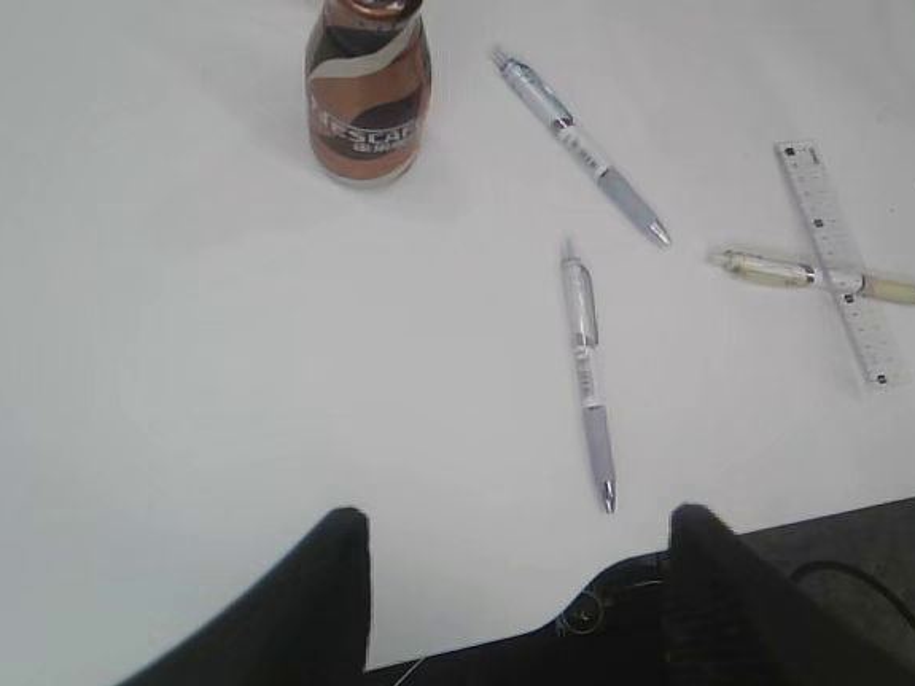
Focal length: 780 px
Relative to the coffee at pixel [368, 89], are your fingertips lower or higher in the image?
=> Lower
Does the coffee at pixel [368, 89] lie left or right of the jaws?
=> Left
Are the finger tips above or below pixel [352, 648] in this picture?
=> Above
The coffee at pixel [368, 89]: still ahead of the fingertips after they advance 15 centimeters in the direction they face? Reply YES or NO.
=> YES
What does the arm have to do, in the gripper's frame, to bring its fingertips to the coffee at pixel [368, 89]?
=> Left: 6.2 centimeters, then up: 5.9 centimeters, then forward: 24.8 centimeters
